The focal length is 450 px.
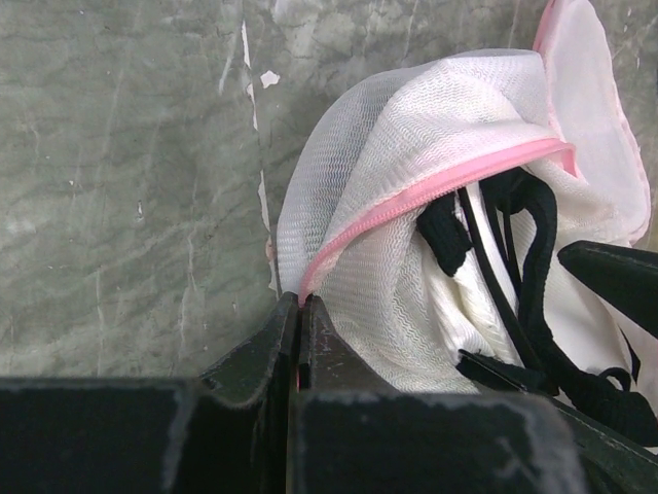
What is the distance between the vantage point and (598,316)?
0.18 metres

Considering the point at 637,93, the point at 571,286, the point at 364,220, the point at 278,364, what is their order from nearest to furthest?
1. the point at 278,364
2. the point at 364,220
3. the point at 571,286
4. the point at 637,93

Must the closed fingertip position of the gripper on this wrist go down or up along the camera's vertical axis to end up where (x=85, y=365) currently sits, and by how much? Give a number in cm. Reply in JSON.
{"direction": "down", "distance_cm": 2.2}

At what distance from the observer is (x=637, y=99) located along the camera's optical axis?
1.169 ft

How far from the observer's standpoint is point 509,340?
14.8 cm

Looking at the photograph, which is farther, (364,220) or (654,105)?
(654,105)

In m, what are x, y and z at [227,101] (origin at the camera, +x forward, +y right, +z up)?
(0.172, -0.039, 0.056)

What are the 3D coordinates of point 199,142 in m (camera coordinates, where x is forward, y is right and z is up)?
(0.167, -0.049, 0.039)

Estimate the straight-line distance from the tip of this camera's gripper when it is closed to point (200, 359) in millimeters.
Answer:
54

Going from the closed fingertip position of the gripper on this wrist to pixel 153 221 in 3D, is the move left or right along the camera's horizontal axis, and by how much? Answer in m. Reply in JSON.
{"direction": "left", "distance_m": 0.055}

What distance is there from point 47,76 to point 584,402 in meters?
0.21

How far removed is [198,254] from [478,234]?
0.10 meters

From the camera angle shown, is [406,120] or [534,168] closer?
[406,120]

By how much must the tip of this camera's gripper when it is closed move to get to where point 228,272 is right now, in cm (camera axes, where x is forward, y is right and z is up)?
(2.7, -3.2, 0.8)

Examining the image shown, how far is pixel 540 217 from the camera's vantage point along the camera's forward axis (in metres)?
0.16

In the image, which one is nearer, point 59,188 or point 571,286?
point 59,188

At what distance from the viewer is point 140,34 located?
0.15m

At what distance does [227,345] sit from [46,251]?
0.240ft

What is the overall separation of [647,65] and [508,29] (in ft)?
0.60

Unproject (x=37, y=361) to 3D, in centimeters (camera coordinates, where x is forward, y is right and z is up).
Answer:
(14.2, -9.5, -3.7)

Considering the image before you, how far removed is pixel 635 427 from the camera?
0.14 meters

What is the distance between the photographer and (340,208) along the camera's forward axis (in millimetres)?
134

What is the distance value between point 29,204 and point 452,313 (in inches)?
5.42

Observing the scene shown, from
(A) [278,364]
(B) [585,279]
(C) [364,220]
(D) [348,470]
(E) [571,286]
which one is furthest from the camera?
(E) [571,286]

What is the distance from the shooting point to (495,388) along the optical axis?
0.14 metres

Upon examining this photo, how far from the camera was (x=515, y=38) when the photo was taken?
266 millimetres

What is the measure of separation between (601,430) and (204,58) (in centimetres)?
17.4
